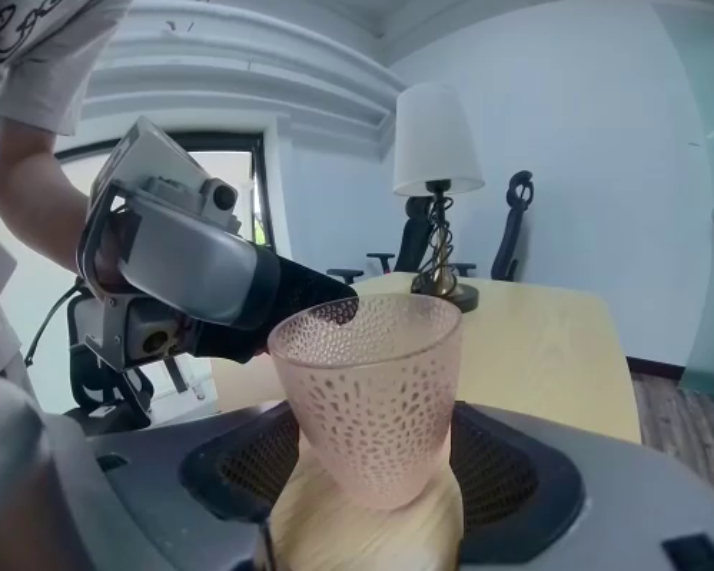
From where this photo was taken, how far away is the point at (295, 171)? 137.3 cm
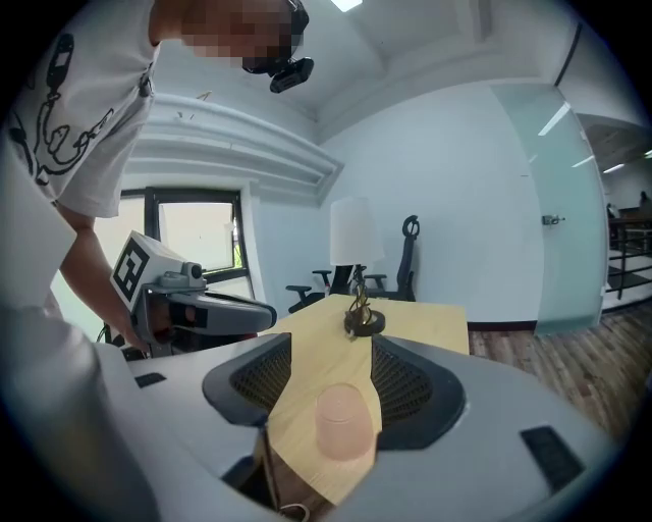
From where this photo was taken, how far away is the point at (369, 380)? 24.8 cm
